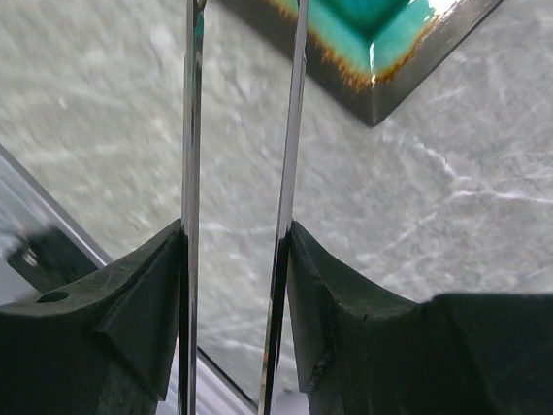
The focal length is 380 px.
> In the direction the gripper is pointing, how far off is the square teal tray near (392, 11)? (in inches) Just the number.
6.6
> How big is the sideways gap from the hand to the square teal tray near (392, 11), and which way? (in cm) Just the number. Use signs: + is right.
+10.0
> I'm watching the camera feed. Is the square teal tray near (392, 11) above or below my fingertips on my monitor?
above
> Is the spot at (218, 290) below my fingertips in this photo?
yes
